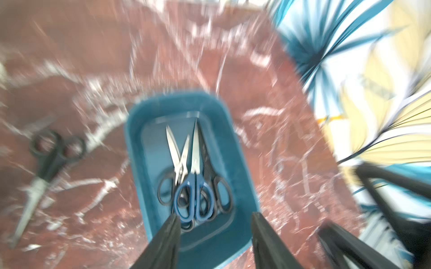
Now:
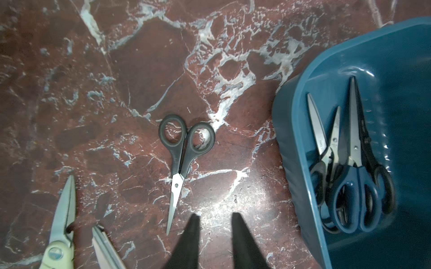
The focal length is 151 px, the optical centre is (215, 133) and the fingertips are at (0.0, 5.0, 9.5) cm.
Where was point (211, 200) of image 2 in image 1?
[75, 209]
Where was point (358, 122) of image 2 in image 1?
[199, 145]
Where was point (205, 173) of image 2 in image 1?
[73, 182]
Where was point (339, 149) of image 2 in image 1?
[187, 163]
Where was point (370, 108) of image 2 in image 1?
[210, 139]
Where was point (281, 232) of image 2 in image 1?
[144, 239]
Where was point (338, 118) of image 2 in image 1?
[187, 142]
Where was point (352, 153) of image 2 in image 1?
[193, 164]
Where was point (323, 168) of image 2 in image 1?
[173, 175]
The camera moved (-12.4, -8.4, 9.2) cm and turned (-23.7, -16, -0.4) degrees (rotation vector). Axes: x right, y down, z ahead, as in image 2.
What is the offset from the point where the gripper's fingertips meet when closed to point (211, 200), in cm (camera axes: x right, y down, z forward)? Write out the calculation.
In image 1: (75, 209)
Lens distortion: small
Corrected for the turn = (75, 209) rotated by (23.7, 16, 0.4) degrees = (147, 134)
Parallax in y = 134 - 200 = -66 px
Pixels from centre = 134 - 133 = 1 px
Depth = (focal length · move down - pixels from centre · move ahead) / parallax = (151 · (-8.4) - 1 · 9.2) / (-66) = (-1268.4 - 9.2) / (-66) = -1277.6 / (-66) = 19.4 cm
Right of the camera ≈ -0.5 cm
Down from the camera ≈ 8.1 cm
From the fingertips = (right, down, depth) - fingertips = (-0.5, 8.1, 19.4) - (0.0, 5.0, 9.5) = (-0.5, 3.1, 9.9) cm
If I closed now, would that point be between the fingertips? no
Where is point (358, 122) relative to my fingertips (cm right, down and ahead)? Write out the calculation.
In image 1: (199, 145)
Lens distortion: small
Corrected for the turn = (199, 145) rotated by (23.7, 16, 0.4) degrees = (243, 80)
Parallax in x = 243 - 358 = -115 px
Pixels from centre = 243 - 215 = 28 px
Depth = (focal length · move right - pixels from centre · move ahead) / parallax = (151 · (-12.4) - 28 · 9.2) / (-115) = (-1872.4 - 257.6) / (-115) = -2130 / (-115) = 18.5 cm
Right of the camera ≈ 17.6 cm
Down from the camera ≈ -1.2 cm
From the fingertips = (right, down, depth) - fingertips = (17.6, -1.2, 18.5) - (0.0, 5.0, 9.5) = (17.6, -6.2, 9.0) cm
If I closed now, would that point be between the fingertips? no
